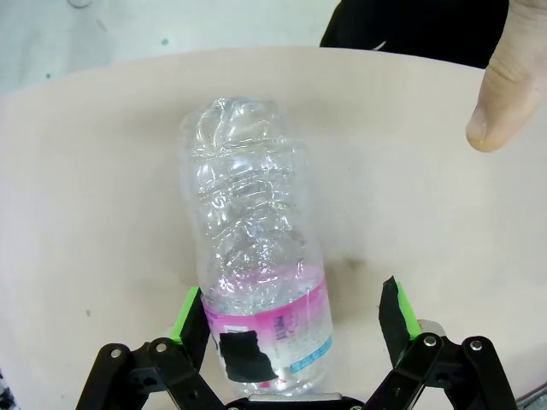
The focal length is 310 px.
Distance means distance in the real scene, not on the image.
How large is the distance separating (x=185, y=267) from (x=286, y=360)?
75 mm

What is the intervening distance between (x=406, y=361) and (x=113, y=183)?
6.24 inches

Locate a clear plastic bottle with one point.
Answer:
(256, 257)

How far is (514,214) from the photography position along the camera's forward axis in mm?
165

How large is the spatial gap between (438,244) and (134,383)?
16.8cm

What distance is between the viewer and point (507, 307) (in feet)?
0.57

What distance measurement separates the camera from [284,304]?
11.4 centimetres

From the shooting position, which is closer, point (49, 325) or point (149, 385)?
point (149, 385)

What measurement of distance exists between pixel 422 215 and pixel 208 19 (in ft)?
3.63

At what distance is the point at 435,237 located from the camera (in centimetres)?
16.4

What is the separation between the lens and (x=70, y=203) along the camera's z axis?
0.496 ft

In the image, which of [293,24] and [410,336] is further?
[293,24]

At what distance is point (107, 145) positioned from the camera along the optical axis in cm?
14.9

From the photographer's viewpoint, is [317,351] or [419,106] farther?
[419,106]

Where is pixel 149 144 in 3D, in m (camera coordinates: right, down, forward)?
(-0.067, -0.034, 0.150)

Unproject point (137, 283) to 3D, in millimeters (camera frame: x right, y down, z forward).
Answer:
(-79, 41, 159)

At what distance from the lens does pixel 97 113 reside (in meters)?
0.15

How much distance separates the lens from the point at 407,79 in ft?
0.50
